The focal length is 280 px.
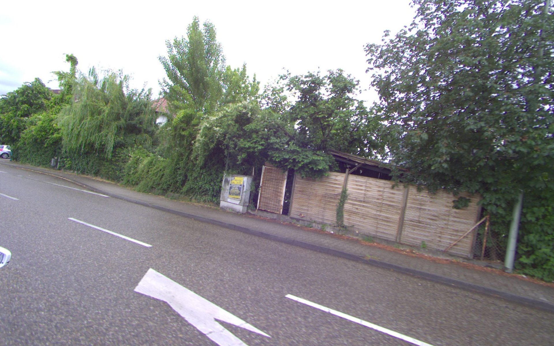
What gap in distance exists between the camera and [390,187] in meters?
8.87

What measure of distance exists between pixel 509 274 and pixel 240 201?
8.23 meters

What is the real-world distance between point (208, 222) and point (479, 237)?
7.89 m

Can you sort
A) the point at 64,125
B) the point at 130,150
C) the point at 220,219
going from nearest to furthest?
1. the point at 220,219
2. the point at 130,150
3. the point at 64,125

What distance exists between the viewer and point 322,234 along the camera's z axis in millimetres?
8940

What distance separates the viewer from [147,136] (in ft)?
59.4

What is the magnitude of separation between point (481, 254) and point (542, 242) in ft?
5.99

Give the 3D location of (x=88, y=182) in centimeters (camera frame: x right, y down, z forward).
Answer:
(-1094, 11, 1644)

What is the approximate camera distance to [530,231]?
7088 mm

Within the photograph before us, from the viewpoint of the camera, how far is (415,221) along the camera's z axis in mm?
8476

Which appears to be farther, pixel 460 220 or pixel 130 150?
pixel 130 150

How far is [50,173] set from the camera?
2001cm

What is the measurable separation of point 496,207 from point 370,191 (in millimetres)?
3270

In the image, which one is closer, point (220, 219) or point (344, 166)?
point (220, 219)

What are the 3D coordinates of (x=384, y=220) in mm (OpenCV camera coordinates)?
(3320, 1208, 8925)

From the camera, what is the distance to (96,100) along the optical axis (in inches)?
723

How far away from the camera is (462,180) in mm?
7602

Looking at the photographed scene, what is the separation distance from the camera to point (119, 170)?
17632mm

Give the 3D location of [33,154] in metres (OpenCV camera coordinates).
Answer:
(-21.20, -2.23, 24.71)

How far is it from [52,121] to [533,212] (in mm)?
28194

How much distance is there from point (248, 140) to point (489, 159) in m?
7.51

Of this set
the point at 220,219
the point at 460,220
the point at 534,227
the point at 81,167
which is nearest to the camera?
the point at 534,227

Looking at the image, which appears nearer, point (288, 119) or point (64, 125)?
point (288, 119)
